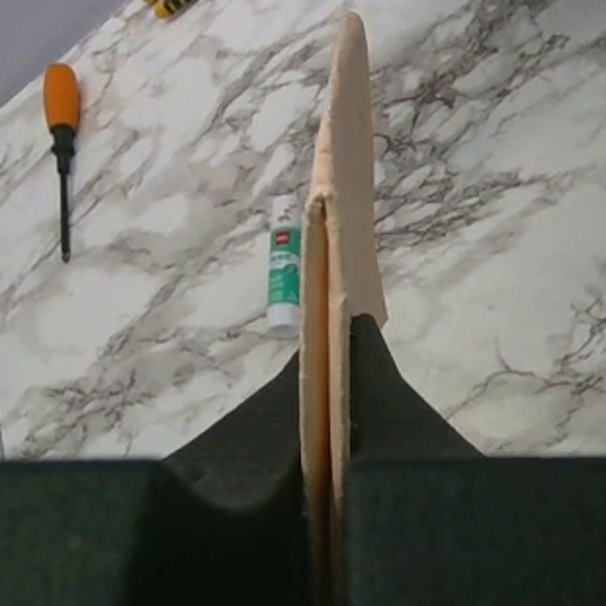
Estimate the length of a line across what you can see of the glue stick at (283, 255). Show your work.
Actual size ≈ 8.1 cm
Endpoints: (283, 196), (283, 337)
Apparent size = 337 - 196 = 141 px
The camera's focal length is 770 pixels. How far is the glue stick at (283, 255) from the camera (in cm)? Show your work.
Distance from the camera = focal length * actual size / apparent size = 770 * 8.1 / 141 = 44.2 cm
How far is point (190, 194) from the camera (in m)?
0.513
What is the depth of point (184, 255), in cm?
49.0
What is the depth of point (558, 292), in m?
0.359
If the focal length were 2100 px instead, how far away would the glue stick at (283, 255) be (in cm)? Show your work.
Distance from the camera = focal length * actual size / apparent size = 2100 * 8.1 / 141 = 120.6 cm
